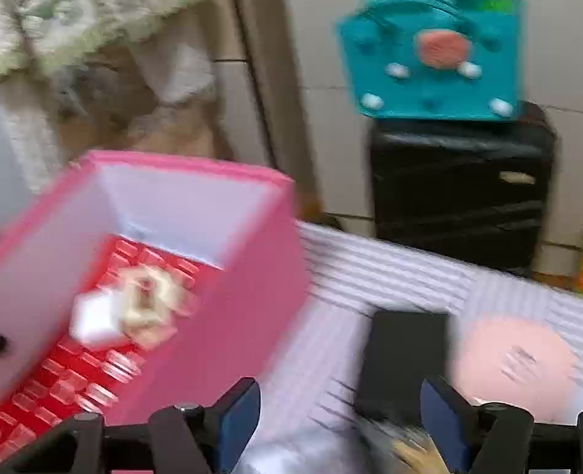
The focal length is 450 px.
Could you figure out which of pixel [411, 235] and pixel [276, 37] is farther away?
pixel [276, 37]
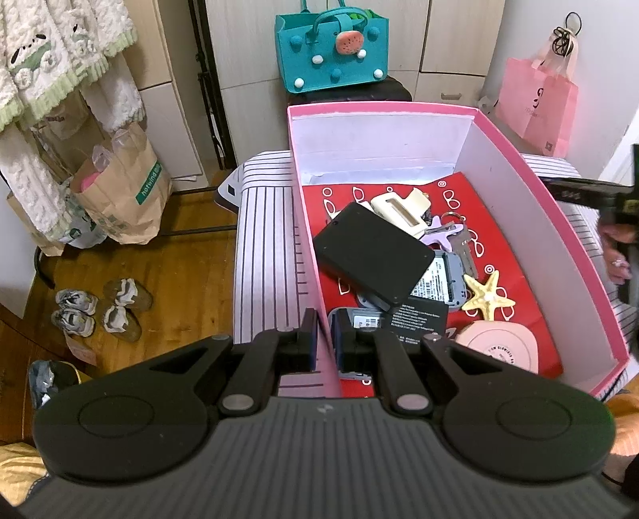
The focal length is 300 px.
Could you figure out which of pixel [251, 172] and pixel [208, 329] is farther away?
pixel [208, 329]
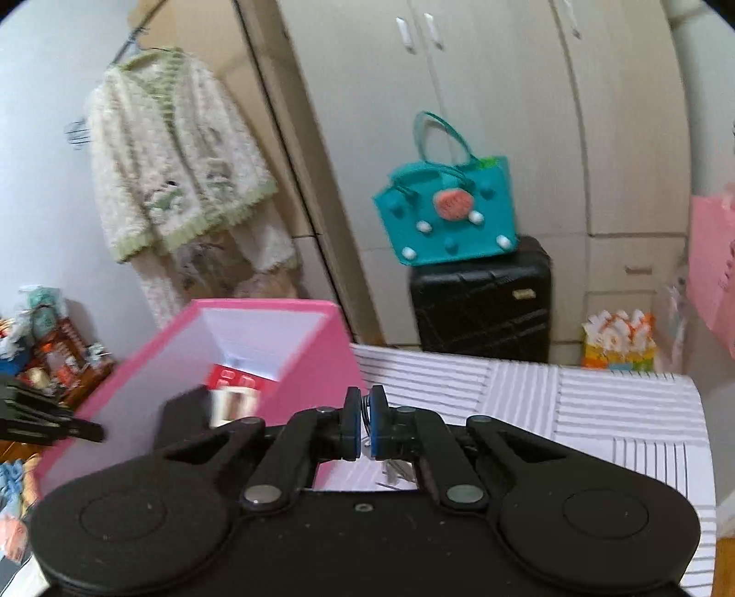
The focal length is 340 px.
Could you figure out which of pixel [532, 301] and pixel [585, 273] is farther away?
pixel [585, 273]
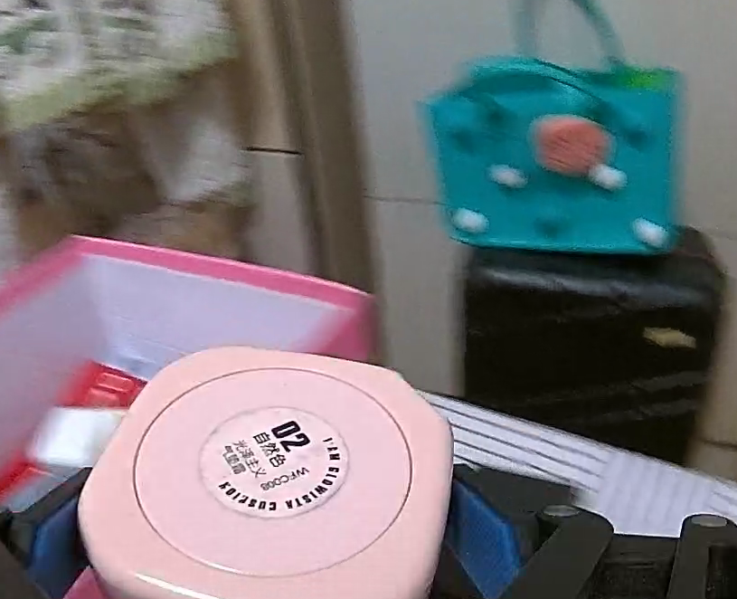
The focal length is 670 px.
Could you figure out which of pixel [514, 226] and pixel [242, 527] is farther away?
pixel [514, 226]
